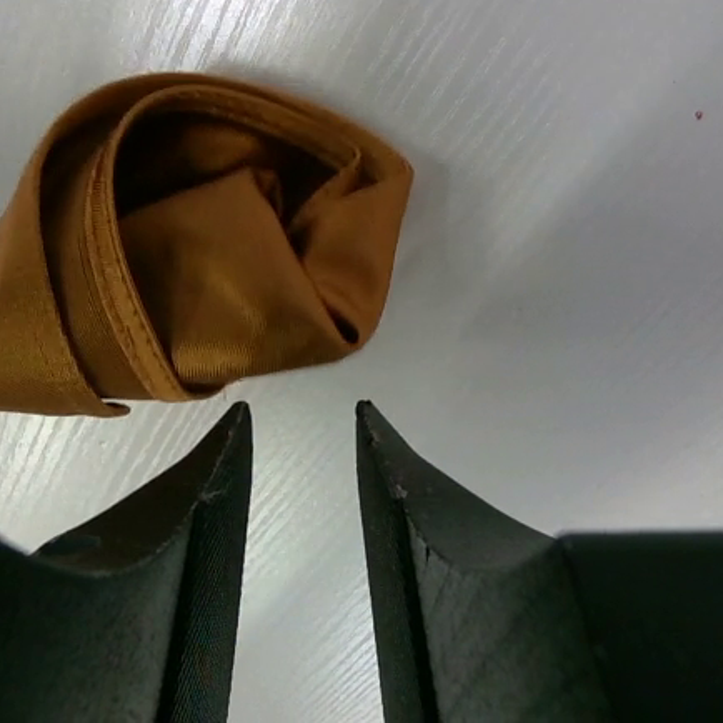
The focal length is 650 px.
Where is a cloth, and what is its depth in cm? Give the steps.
Location: (192, 240)
Opposite edges: (66, 112), (126, 399)
Size in pixels = √((126 − 66)² + (399 − 112)²) = 293 px
True size ≈ 6.0 cm
Depth = focal length × true size / size in pixels = 650 × 6.0 / 293 = 13.3 cm
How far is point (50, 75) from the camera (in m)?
0.160
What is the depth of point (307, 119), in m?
0.138
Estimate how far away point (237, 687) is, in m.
0.258
